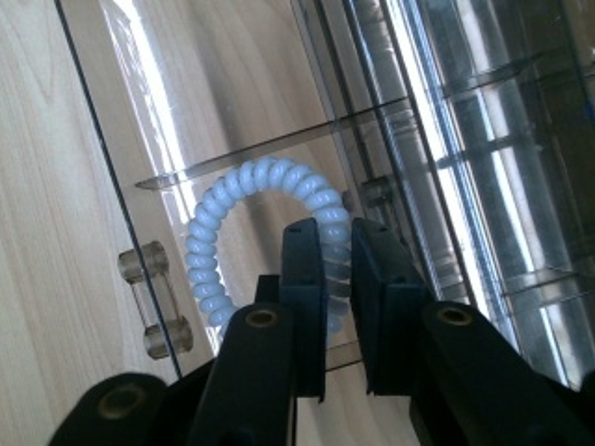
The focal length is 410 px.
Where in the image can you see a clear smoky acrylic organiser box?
[482,119]

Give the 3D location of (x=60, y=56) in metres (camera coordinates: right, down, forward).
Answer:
(-0.119, -0.083, 0.202)

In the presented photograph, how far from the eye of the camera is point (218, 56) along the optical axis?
20.5 cm

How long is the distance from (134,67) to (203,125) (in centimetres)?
4.5

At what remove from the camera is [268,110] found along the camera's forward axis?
207 millimetres

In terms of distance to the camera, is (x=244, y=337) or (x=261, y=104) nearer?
(x=244, y=337)

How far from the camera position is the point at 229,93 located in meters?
0.206

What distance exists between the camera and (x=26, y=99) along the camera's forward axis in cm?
20.2

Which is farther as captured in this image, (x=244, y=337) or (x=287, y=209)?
(x=287, y=209)

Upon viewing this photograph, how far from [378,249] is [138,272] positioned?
7.6 centimetres

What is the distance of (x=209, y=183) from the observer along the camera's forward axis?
0.207 metres

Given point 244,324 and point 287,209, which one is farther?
point 287,209

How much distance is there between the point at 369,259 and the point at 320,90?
0.144 metres

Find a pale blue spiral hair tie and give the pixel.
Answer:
(264, 171)

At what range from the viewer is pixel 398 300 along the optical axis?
74mm

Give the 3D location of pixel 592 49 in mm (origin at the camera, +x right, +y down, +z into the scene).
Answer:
(157, -93, 212)

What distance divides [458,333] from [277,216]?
0.149 metres

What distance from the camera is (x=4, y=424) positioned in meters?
0.206

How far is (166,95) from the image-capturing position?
205mm
